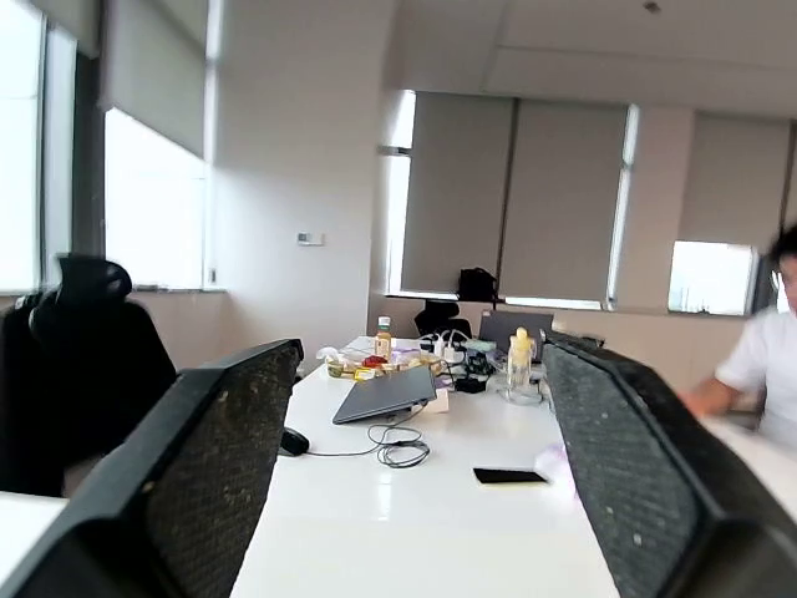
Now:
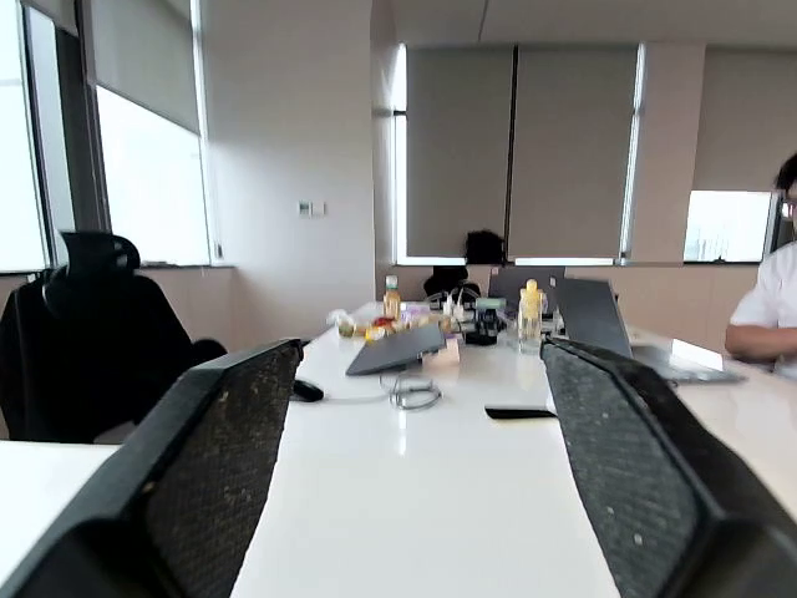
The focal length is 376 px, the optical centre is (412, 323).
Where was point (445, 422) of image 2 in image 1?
[432, 484]
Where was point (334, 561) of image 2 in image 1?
out of view
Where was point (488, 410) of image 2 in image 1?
[476, 470]
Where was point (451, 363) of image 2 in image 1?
[440, 412]
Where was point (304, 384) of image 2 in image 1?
[290, 431]
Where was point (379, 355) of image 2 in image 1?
[367, 399]
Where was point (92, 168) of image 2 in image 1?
[94, 189]
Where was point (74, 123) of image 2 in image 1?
[80, 145]
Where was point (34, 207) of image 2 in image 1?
[31, 226]
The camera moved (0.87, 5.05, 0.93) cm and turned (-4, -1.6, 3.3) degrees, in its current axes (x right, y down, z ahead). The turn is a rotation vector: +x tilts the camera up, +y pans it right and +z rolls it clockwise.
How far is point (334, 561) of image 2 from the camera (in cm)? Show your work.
In image 1: out of view, so can't triangulate
Depth: about 32.8 cm
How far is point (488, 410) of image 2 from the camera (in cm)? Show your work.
In image 1: (476, 470)
Lens distortion: small
Without the rotation = (476, 470) rotated by (4, 1.6, -3.3) degrees = (493, 437)
Shift in y = 437 - 410 = 27 px
Pixels from centre = 437 - 323 = 114 px
Depth = (focal length * move down - pixels from centre * move ahead) / shift = (376 * 5.05 - 114 * 0.93) / 27 = (1898.8 - 106.02) / 27 = 1792.78 / 27 = 66.4 cm
